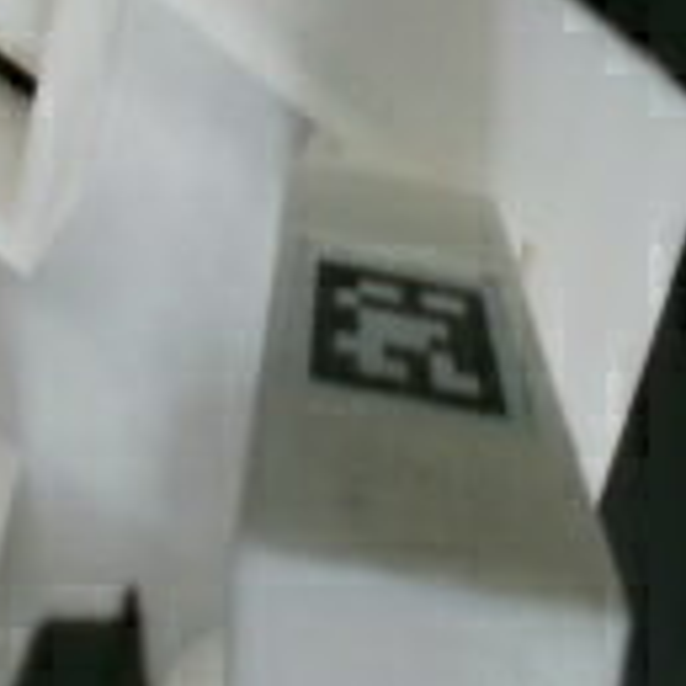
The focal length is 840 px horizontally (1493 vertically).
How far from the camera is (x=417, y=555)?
0.216ft

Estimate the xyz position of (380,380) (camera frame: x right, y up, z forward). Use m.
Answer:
(0.004, -0.002, 0.084)

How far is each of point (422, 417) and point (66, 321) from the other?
101 mm

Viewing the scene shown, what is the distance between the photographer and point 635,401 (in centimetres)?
16.3

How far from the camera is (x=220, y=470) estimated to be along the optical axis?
0.167 m

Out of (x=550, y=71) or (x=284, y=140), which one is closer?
(x=550, y=71)

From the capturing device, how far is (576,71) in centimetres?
11.9

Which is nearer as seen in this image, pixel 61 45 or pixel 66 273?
pixel 61 45

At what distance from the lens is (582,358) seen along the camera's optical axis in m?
0.128

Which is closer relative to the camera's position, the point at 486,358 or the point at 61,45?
the point at 486,358

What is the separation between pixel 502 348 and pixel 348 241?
23mm

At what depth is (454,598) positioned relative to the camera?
64 mm

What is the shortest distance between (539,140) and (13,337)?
0.101m

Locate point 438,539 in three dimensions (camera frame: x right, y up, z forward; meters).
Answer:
(0.008, -0.009, 0.068)

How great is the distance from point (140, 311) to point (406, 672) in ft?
0.347

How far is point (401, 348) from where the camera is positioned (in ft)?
0.292

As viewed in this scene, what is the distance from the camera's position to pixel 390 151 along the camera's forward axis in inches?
4.85
